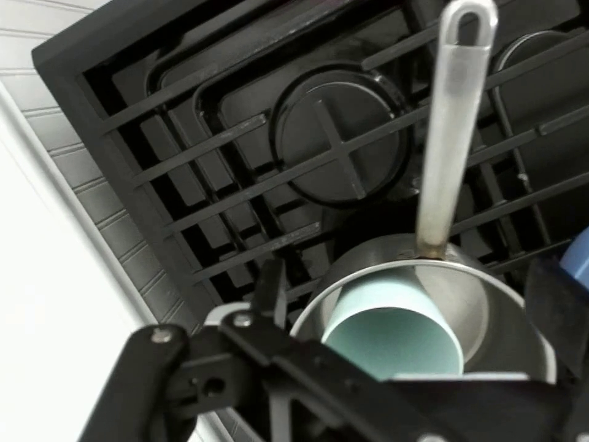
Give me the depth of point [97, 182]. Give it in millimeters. Around 513 millimeters.
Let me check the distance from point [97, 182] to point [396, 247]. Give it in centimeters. Around 35 centimeters.
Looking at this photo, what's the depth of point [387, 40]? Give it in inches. Around 14 inches.
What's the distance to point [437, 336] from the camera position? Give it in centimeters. Around 28 centimeters.
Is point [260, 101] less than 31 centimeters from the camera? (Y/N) N.
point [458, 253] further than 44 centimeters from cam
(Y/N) N.
